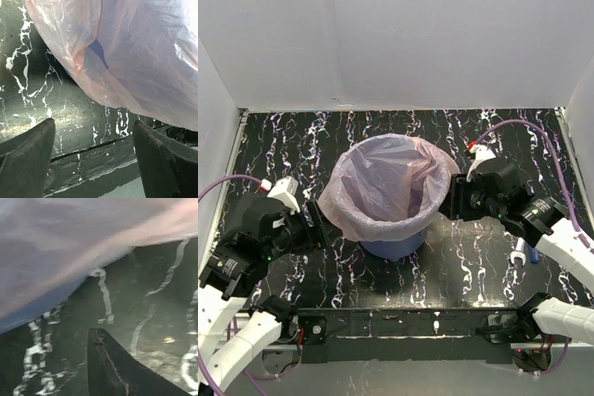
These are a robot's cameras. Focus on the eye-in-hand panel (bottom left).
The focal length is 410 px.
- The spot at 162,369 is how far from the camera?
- around 33.6 centimeters
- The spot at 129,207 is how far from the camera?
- around 12.2 centimeters
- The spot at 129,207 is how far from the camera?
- around 12.2 centimeters
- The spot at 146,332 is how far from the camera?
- around 33.8 centimeters
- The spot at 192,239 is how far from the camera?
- around 32.3 centimeters
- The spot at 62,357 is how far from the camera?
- around 35.9 centimeters
